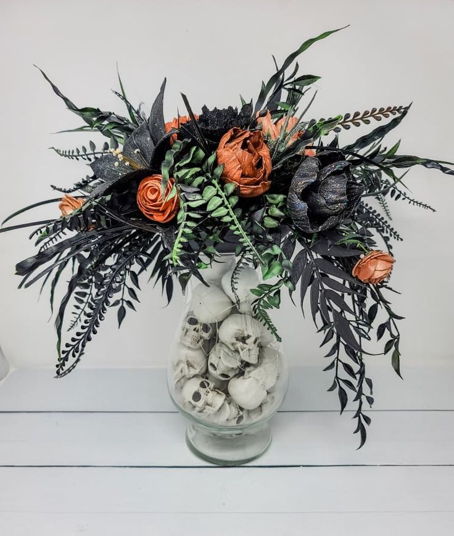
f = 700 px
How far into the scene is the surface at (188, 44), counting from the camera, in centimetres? 104.7 centimetres
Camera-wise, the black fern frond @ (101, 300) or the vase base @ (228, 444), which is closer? the black fern frond
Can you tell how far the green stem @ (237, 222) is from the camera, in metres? 0.741 metres
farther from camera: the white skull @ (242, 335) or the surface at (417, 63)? the surface at (417, 63)
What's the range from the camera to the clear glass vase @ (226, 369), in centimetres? 88.3 centimetres
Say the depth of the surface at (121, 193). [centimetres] 80.0 centimetres
